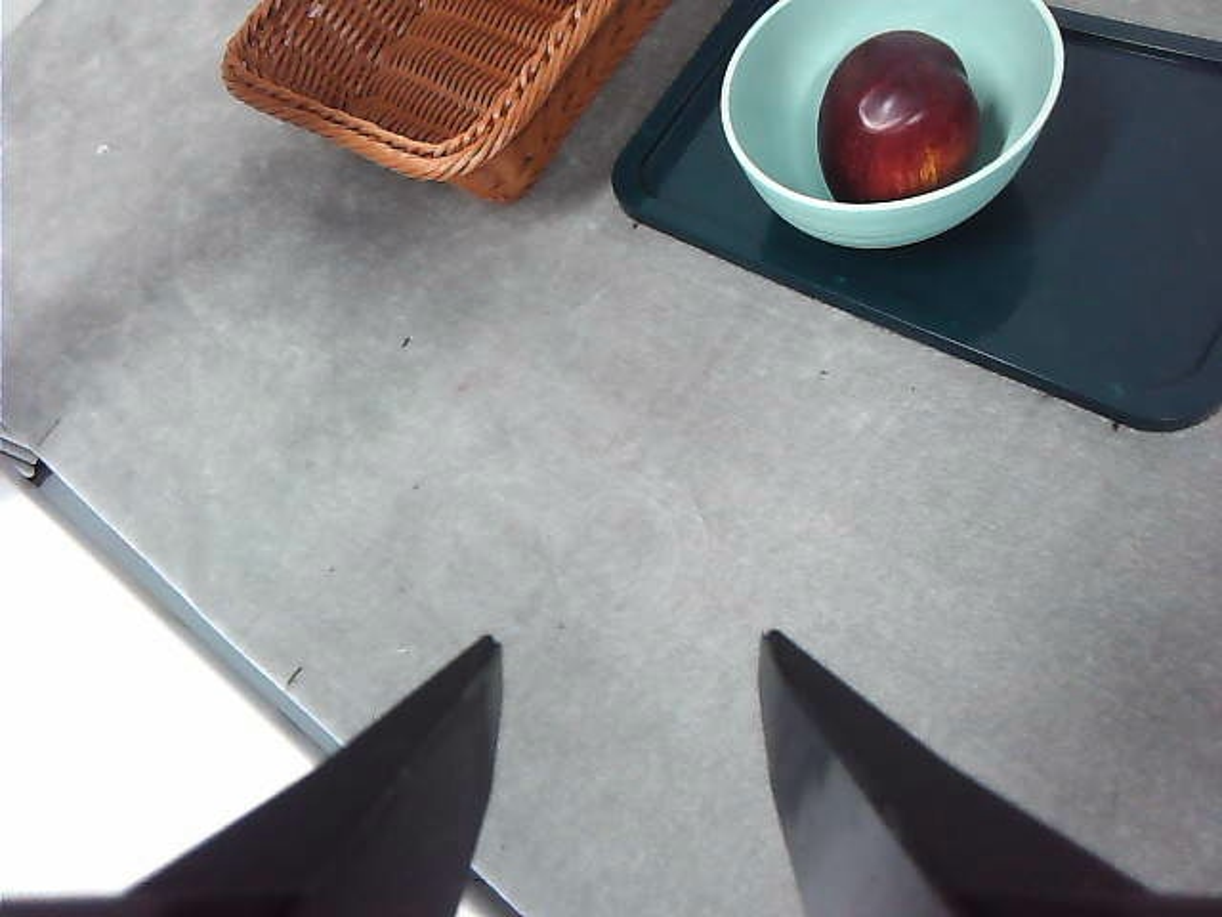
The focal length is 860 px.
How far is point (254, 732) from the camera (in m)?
0.35
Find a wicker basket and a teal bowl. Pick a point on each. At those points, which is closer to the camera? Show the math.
Wicker basket: at (464, 94), depth ≈ 45.2 cm
Teal bowl: at (1007, 39), depth ≈ 32.1 cm
Compare the depths: 32.1 < 45.2
Closer to the camera: teal bowl
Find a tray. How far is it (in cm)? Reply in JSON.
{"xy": [1079, 287], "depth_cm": 32.2}
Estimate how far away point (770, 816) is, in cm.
28.5
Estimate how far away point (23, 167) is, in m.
0.56
